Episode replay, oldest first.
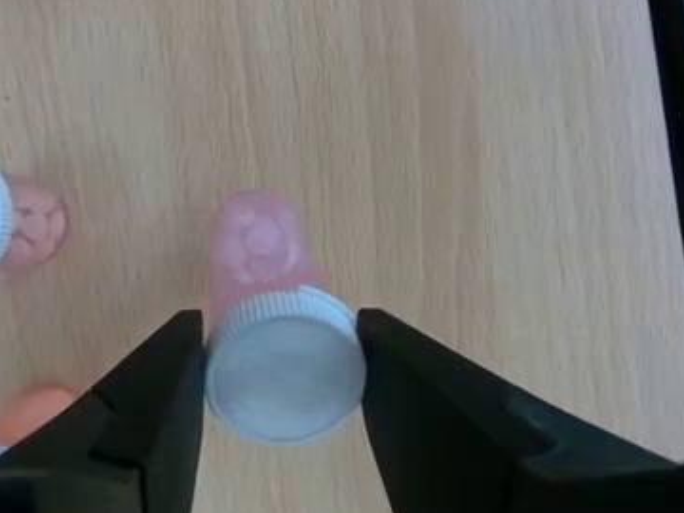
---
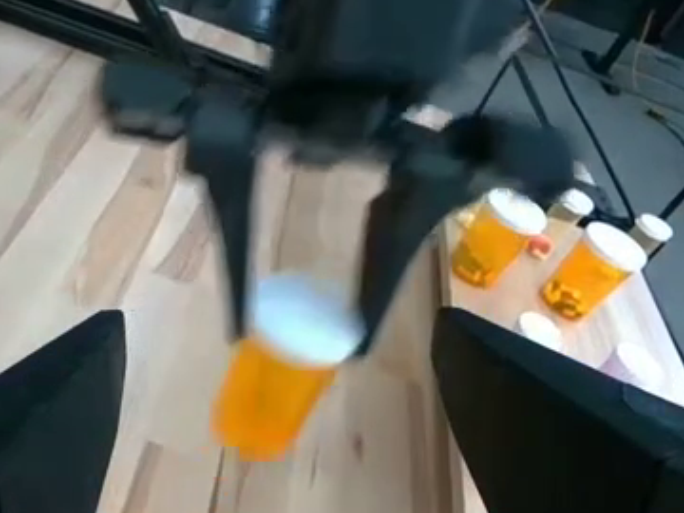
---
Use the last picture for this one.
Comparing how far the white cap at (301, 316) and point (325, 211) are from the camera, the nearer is the white cap at (301, 316).
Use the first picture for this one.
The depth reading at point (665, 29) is 0.229 meters.
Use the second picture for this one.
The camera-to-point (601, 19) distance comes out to 3.907 meters.
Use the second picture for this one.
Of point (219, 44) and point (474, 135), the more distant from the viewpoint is point (219, 44).
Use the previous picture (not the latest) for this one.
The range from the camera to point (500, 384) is 0.083 meters.
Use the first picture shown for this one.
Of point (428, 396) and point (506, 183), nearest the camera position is point (428, 396).
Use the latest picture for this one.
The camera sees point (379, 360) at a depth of 0.460 meters.
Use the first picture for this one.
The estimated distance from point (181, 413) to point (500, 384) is 0.040 meters.
